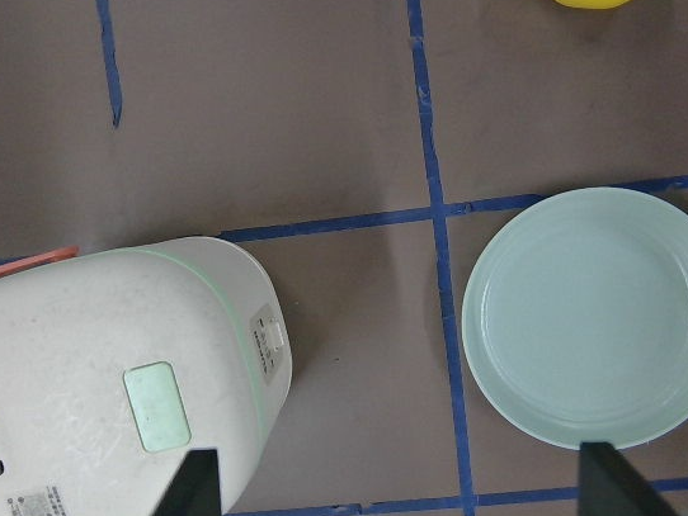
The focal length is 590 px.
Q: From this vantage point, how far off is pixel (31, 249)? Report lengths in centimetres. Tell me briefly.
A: Approximately 49.8 cm.
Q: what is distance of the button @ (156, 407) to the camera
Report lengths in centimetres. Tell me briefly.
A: Maybe 30.4 cm.
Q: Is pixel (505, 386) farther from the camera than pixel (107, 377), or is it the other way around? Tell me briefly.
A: That's pixel (505, 386).
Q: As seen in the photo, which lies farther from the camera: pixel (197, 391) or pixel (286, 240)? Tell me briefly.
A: That's pixel (286, 240).
